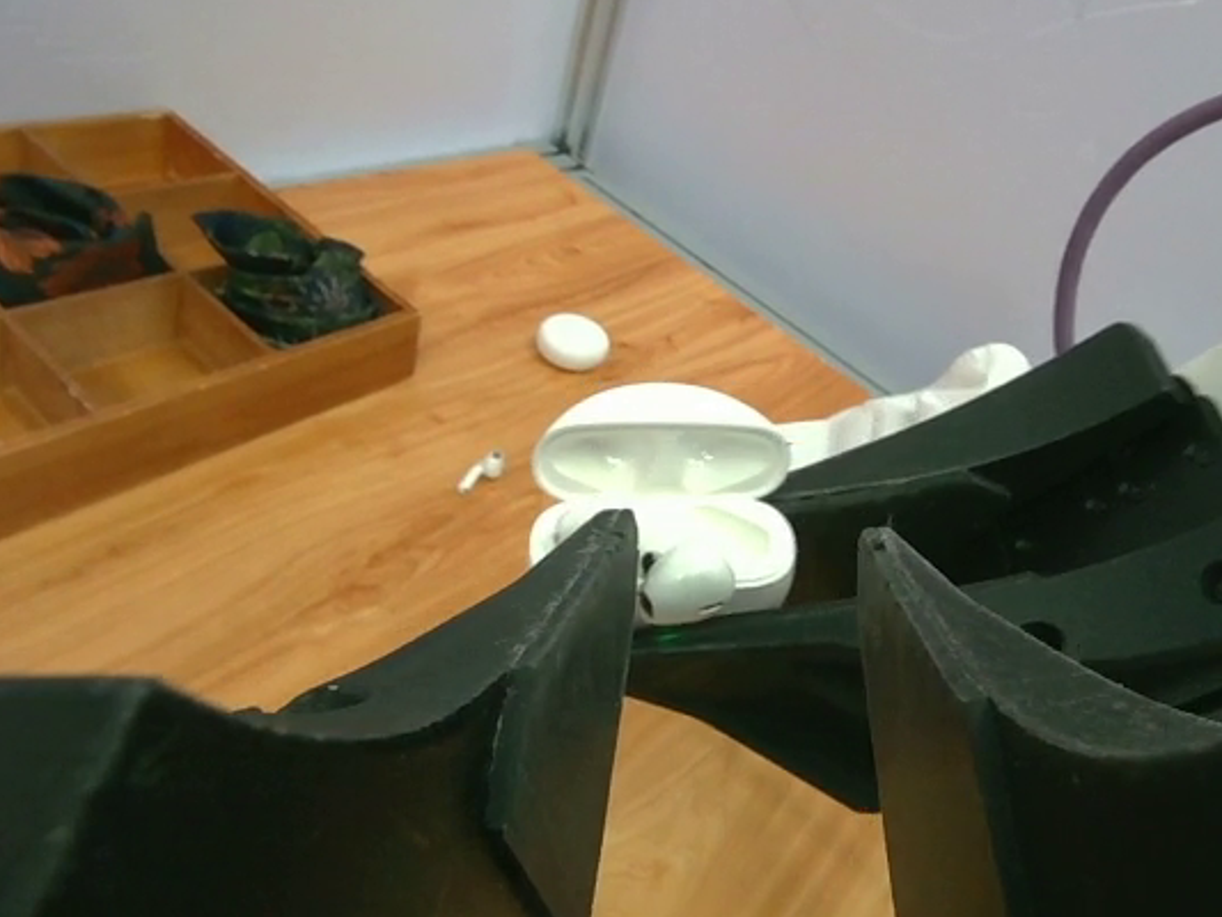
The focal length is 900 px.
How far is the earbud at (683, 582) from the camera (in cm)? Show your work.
Actual size ~ 1.4 cm
Edges: (667, 550), (701, 618)
Size in pixels = sqrt((701 - 667)**2 + (618 - 550)**2) = 76 px
Depth = focal length * actual size / size in pixels = 900 * 1.4 / 76 = 16.6 cm
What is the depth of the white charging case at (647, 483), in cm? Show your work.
Actual size ~ 4.8 cm
Edges: (534, 452), (788, 523)
Size in pixels = sqrt((788 - 534)**2 + (523 - 452)**2) = 264 px
Depth = focal length * actual size / size in pixels = 900 * 4.8 / 264 = 16.4 cm
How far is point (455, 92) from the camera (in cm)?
78.2
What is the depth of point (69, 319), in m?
0.45
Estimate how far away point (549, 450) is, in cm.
15.9
